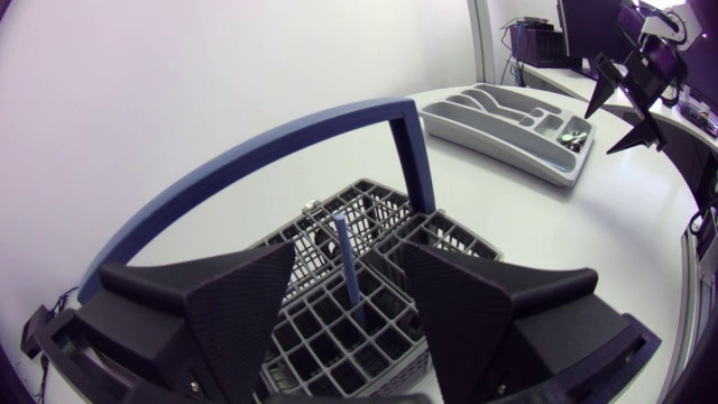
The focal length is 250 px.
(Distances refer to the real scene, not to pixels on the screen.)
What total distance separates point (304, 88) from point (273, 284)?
648 millimetres

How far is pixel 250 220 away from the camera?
1.430 feet

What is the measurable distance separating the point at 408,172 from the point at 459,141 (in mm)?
361

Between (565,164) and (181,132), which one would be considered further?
(181,132)

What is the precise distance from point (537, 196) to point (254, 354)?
15.71 inches

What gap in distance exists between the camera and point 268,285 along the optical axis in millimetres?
75

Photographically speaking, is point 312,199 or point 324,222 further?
point 312,199

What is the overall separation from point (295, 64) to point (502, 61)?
1265mm

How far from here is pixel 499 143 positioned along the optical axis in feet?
1.20

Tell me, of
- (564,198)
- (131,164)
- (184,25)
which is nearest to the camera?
(564,198)

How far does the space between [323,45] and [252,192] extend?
1.448 feet

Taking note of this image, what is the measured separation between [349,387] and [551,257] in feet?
0.90

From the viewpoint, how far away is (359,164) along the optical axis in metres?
0.51

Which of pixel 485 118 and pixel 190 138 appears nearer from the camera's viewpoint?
pixel 485 118

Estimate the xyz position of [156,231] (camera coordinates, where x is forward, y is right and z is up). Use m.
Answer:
(0.078, -0.076, -0.019)

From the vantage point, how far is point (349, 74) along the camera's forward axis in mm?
719

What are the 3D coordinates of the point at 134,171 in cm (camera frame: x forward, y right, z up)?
(43.8, -50.0, 2.8)

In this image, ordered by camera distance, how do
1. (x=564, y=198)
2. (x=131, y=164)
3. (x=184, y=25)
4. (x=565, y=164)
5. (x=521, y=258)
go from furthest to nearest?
(x=131, y=164), (x=184, y=25), (x=565, y=164), (x=564, y=198), (x=521, y=258)

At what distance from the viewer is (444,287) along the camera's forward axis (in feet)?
0.23

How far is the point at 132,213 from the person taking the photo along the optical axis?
45.7 centimetres

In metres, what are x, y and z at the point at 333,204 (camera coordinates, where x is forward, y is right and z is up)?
(0.222, -0.013, -0.019)

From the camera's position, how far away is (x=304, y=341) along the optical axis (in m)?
0.12

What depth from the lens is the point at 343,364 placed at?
0.350 ft
